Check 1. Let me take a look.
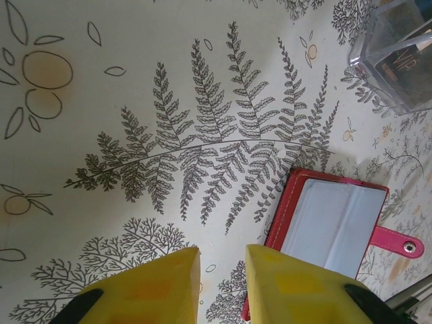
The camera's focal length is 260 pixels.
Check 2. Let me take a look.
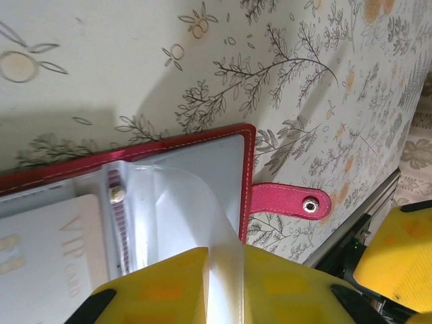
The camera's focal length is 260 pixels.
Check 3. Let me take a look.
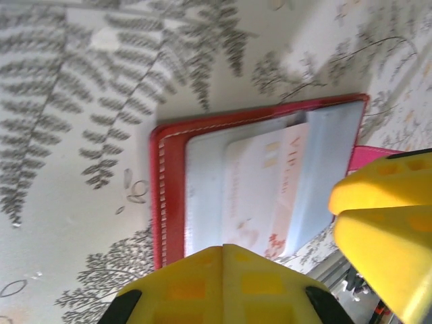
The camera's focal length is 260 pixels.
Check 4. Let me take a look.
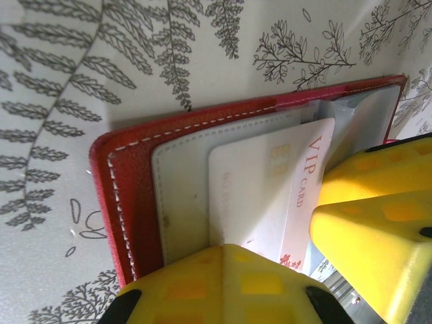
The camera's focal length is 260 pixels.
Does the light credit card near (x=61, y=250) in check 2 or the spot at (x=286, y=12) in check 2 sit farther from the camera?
The spot at (x=286, y=12) in check 2 is more distant.

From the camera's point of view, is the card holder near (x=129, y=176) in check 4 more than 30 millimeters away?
Yes.

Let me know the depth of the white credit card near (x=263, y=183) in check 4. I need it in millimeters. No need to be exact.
The depth is 91 millimeters.

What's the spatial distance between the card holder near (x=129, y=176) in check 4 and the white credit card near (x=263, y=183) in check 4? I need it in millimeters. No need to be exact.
I get 47 millimeters.

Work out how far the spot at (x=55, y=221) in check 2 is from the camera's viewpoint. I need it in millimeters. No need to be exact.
78 millimeters.

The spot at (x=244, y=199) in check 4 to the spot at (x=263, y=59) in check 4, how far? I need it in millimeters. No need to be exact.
I'd say 45 millimeters.

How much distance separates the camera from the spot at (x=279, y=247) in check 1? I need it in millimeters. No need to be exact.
About 164 millimeters.

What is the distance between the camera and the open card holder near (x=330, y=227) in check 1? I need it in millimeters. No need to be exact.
The open card holder near (x=330, y=227) in check 1 sits about 192 millimeters away.

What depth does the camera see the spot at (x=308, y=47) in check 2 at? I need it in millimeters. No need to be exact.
Looks like 166 millimeters.

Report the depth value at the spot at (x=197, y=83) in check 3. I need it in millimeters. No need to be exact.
I'd estimate 91 millimeters.

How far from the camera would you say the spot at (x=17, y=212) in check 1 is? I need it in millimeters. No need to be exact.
That's 84 millimeters.

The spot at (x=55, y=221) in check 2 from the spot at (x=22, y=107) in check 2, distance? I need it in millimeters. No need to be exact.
Around 34 millimeters.

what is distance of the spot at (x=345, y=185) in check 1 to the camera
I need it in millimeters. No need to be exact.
The camera is 191 millimeters from the spot at (x=345, y=185) in check 1.

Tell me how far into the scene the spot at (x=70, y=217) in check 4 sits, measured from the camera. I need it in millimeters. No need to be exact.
It's roughly 62 millimeters from the lens.

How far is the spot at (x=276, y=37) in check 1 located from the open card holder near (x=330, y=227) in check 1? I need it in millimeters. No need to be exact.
Straight line: 138 millimeters.

